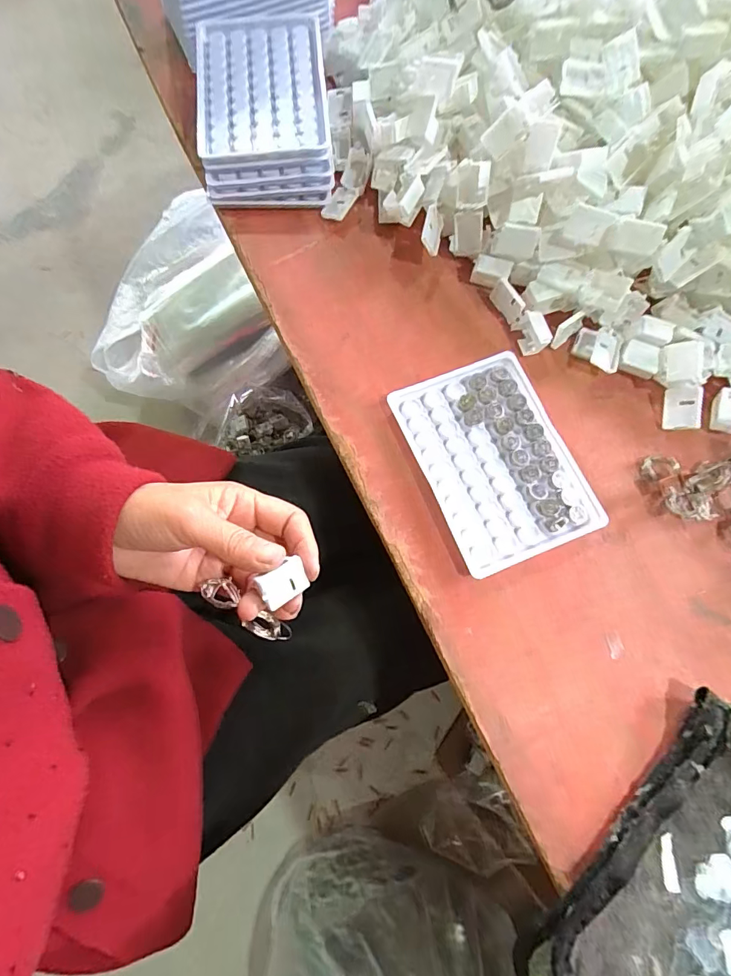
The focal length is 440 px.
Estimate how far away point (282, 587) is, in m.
0.235
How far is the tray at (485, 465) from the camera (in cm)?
28.6
